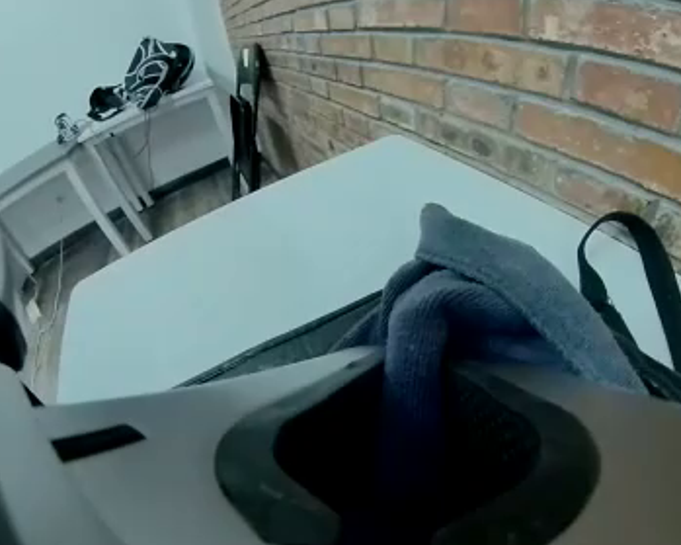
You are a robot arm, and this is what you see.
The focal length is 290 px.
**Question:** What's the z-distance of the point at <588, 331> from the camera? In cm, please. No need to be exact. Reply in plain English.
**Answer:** It's about 8 cm away.

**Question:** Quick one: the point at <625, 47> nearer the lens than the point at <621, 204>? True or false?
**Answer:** true

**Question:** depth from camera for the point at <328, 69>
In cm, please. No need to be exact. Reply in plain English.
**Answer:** The camera is 61 cm from the point at <328, 69>.

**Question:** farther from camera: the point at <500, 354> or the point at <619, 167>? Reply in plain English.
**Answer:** Looks like the point at <619, 167>.

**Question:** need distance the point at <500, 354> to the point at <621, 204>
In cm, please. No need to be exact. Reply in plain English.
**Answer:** Estimated: 27 cm.

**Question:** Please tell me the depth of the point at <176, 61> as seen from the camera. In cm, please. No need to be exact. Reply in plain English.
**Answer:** Approximately 134 cm.

